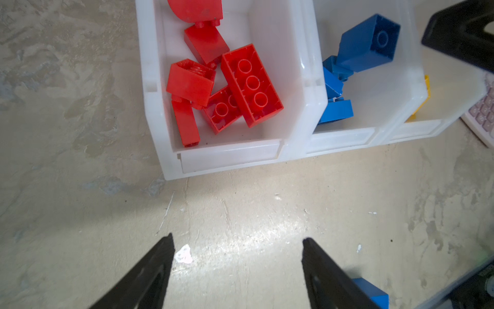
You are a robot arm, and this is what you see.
If I poke the right side of the blue brick located at (368, 43), as seen in the image, does it move closer to the red lego located at (246, 75)?

yes

In standard pixel coordinates, does the red lego located at (246, 75) have a larger x-coordinate than the blue brick located at (368, 43)?

no

